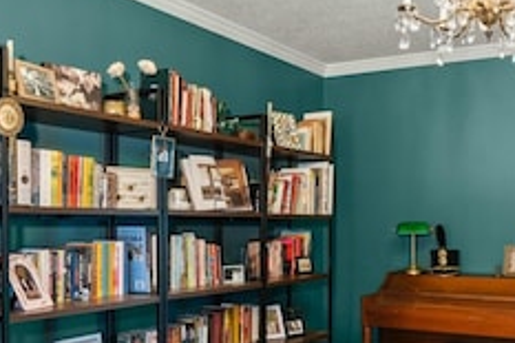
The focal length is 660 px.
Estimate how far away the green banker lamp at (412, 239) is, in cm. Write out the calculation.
Edge pixels: (413, 220), (413, 274)
True size ≈ 36.4 cm
Size in the image = 274 − 220 = 54 px
Distance = focal length × true size / size in the image = 660 × 36.4 / 54 = 444.9 cm
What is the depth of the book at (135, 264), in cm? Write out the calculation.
Edge pixels: (134, 225), (140, 294)
True size ≈ 32.6 cm
Size in the image = √((140 − 134)² + (294 − 225)²) = 69 px
Distance = focal length × true size / size in the image = 660 × 32.6 / 69 = 311.8 cm
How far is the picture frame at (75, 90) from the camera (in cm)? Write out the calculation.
Edge pixels: (53, 86), (102, 86)
True size ≈ 20.7 cm
Size in the image = 102 − 53 = 49 px
Distance = focal length × true size / size in the image = 660 × 20.7 / 49 = 278.8 cm
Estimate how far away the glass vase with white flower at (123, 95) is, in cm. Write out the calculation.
Edge pixels: (123, 61), (120, 114)
True size ≈ 24.3 cm
Size in the image = √((123 − 120)² + (114 − 61)²) = 53 px
Distance = focal length × true size / size in the image = 660 × 24.3 / 53 = 302.6 cm
